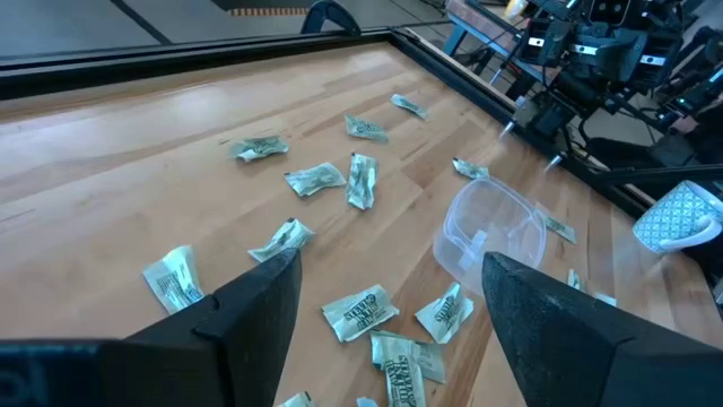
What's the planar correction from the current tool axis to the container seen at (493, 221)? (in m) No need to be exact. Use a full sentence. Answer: It's 0.14 metres to the right and 0.10 metres down in the gripper's frame.
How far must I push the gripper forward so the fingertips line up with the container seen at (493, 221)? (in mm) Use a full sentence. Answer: The container seen at (493, 221) lies ahead of the gripper tips, along the gripper axis, by 293 millimetres.
